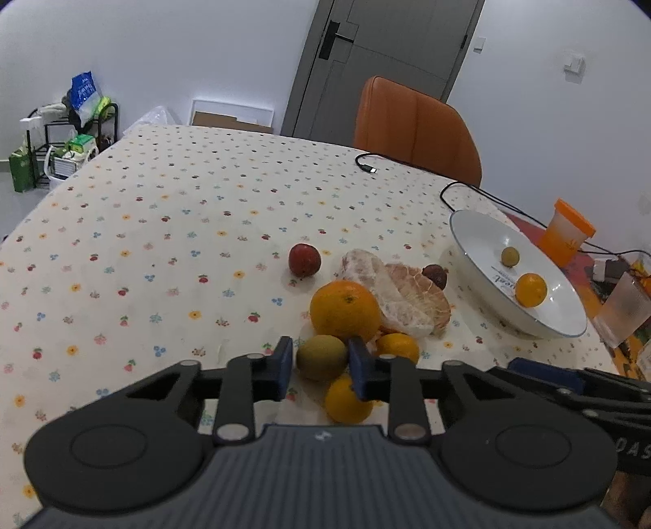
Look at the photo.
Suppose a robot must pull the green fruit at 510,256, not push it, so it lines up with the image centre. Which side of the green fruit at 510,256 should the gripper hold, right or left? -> Left.
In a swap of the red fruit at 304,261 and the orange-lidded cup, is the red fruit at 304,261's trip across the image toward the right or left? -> Right.
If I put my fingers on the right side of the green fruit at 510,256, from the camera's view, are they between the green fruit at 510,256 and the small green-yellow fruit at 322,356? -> No.
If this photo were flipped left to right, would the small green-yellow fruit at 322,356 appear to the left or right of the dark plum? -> Right.
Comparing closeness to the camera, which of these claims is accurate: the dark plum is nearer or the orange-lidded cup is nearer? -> The dark plum is nearer.
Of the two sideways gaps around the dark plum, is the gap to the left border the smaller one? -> No.
